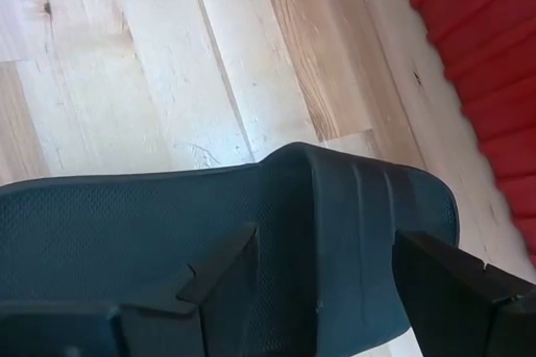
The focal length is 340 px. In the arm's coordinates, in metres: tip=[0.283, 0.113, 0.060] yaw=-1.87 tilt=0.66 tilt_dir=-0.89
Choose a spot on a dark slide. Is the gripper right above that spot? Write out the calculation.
Dark slide: pixel (75, 239)
Spot straight below the gripper: (274, 234)
Error right in the image ≈ -0.078 m
Error up in the image ≈ -0.003 m
Image right, in the arm's axes = (cos(yaw), sin(yaw)) = (cos(-1.87), sin(-1.87)) = (-0.295, -0.956)
Image up, in the arm's axes = (-sin(yaw), cos(yaw)) = (0.956, -0.295)
Move = error right * image right + error up * image up = -0.078 * (-0.295, -0.956) + (-0.003) * (0.956, -0.295) = (0.020, 0.075) m
Goal = tip + move = (0.283, 0.113) + (0.020, 0.075) = (0.303, 0.188) m
Length of the move = sqrt(0.020^2 + 0.075^2) = 0.078 m
Lined up (within 0.02 m)? 0.078 >= 0.02, so no
